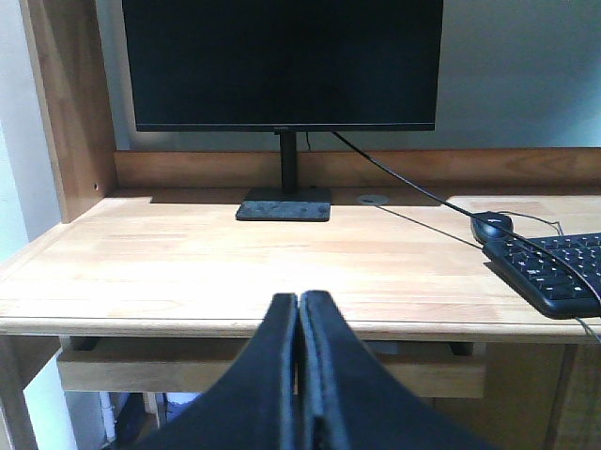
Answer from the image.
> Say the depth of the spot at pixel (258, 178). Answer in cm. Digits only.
103.4
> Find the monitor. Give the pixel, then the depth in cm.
(283, 66), 81.5 cm
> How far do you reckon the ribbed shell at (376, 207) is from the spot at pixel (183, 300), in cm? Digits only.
not found
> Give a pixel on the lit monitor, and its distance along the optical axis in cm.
not in the image
